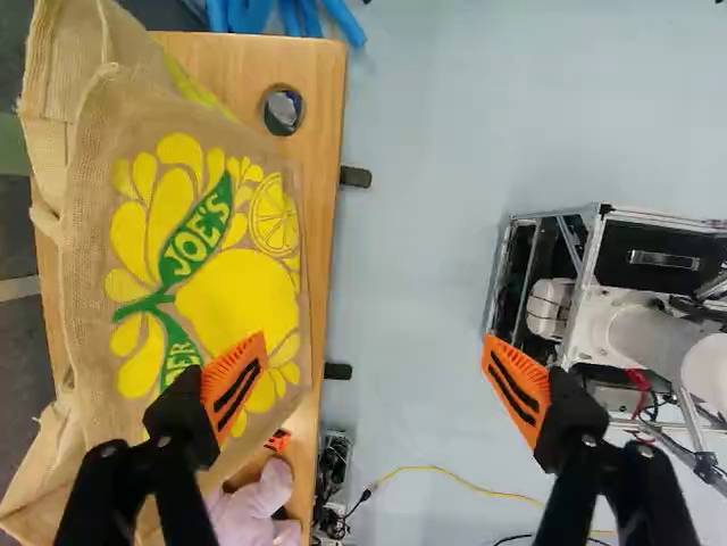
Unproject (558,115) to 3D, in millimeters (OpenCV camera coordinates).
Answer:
(710, -645, 1030)

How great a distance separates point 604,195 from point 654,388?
2.451 feet

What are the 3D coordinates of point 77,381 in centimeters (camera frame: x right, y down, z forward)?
(-24.3, 8.1, 21.6)

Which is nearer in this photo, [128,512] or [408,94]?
[128,512]

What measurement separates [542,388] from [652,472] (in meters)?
0.044

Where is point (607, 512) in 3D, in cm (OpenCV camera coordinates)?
(122.9, 120.6, 136.9)

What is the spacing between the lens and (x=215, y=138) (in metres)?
0.280

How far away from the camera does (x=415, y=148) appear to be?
1081mm

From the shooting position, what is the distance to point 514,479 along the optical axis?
1.337 metres

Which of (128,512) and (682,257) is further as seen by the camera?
(682,257)

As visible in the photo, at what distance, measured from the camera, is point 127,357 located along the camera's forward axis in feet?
0.842

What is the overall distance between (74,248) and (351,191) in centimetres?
99.8

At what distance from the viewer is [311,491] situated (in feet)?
1.934

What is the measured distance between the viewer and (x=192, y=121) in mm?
246

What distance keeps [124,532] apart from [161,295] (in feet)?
0.829

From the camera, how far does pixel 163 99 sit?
204mm

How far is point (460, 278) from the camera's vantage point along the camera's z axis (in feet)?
3.822

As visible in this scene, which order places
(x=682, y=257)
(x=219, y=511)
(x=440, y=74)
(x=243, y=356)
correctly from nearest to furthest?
1. (x=243, y=356)
2. (x=219, y=511)
3. (x=682, y=257)
4. (x=440, y=74)

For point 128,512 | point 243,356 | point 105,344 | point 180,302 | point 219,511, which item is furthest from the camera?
point 219,511

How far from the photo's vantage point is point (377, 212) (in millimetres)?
1136

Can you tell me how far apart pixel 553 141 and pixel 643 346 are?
86.8 centimetres

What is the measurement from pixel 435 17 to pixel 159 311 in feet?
4.324

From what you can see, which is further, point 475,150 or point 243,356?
point 475,150
